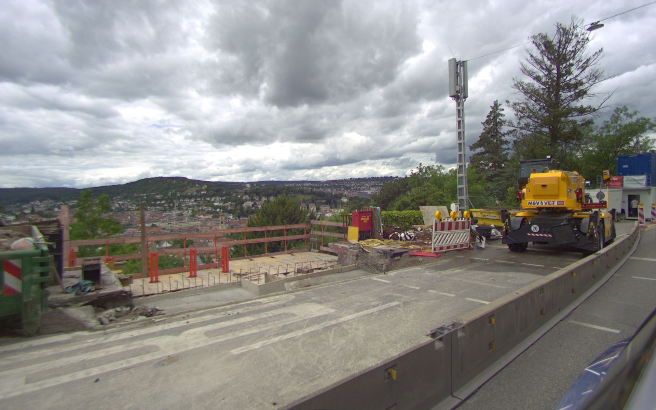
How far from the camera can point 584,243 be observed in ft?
29.8

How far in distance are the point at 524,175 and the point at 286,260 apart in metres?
8.81

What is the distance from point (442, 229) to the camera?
10176 millimetres

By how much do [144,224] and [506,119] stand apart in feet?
112

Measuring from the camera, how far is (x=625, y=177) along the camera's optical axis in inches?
1183

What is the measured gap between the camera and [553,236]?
31.4 feet

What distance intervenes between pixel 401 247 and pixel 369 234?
2.26 m

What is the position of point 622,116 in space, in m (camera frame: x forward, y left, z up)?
(34.80, -30.65, 8.34)

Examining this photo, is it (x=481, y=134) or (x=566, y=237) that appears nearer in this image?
(x=566, y=237)

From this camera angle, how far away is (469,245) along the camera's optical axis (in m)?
11.2

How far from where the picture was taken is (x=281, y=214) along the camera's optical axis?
19.9m

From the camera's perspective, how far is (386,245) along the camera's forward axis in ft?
37.1

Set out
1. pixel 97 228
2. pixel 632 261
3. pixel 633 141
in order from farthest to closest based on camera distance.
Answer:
pixel 633 141, pixel 97 228, pixel 632 261

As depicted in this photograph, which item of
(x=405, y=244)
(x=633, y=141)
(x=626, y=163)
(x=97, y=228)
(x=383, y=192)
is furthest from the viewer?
(x=383, y=192)

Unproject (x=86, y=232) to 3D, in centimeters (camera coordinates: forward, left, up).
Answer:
(1911, 1336, -172)

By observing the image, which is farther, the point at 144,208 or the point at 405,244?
the point at 405,244

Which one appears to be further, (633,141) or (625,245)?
(633,141)

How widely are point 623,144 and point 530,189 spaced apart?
119 feet

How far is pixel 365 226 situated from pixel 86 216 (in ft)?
54.2

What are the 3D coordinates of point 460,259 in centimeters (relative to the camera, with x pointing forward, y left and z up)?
(929, -374, -153)

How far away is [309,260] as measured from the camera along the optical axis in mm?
12338

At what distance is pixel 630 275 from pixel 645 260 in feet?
9.09

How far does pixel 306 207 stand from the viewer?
71.2 feet
